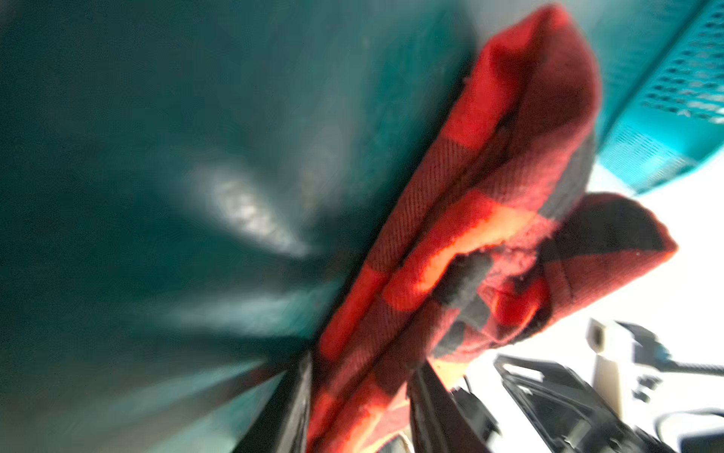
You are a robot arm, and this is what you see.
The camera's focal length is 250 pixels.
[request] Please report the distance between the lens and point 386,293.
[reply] Its depth is about 73 millimetres.
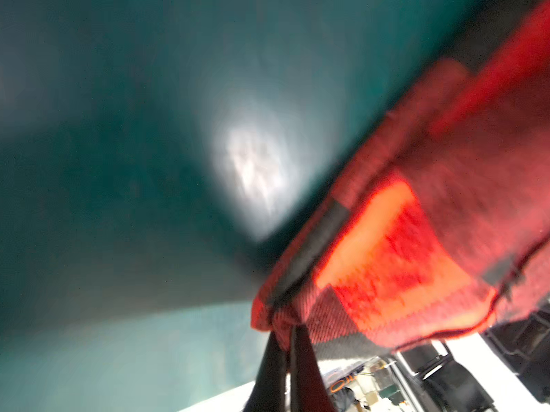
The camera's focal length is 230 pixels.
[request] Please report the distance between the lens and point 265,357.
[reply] Its depth is about 73 millimetres.
